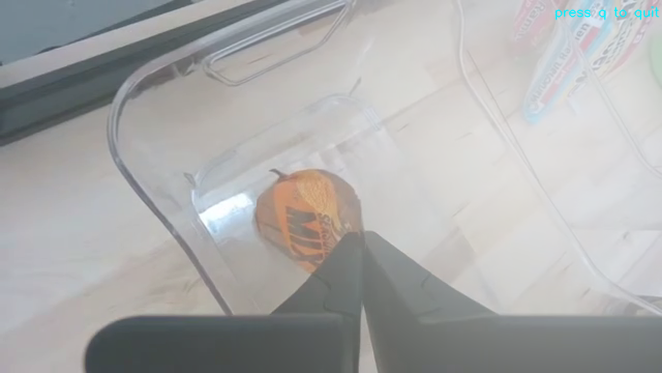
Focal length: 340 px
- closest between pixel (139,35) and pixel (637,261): pixel (139,35)
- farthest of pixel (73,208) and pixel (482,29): pixel (482,29)
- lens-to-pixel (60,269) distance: 19 centimeters
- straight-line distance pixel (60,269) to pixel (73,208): 4 centimeters
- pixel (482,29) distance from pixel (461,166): 14 centimeters
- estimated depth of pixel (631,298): 30 centimeters
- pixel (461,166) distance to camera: 28 centimeters
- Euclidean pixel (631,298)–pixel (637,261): 4 centimeters
